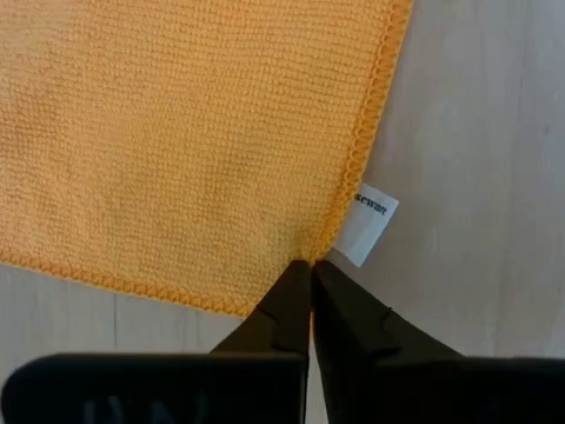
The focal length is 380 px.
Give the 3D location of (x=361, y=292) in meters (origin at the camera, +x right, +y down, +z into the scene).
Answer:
(0.017, 0.017, 0.081)

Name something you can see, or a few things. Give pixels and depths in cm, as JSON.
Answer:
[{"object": "small white label", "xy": [366, 226], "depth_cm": 10.6}]

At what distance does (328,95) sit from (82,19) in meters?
0.074

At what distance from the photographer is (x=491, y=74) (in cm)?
9.6

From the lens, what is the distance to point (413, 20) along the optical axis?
0.320 feet

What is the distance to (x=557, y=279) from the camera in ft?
0.334

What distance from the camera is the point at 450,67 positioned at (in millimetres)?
97

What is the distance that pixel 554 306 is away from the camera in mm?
103

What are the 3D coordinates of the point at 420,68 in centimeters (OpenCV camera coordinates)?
(3.5, -3.7, 9.8)

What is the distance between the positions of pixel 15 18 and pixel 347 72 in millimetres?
97

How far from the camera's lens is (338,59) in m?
0.102

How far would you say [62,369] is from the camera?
0.035 m

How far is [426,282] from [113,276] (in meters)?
0.091

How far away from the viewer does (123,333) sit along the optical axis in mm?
118

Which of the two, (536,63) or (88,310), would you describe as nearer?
(536,63)

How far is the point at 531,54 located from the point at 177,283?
11.2cm
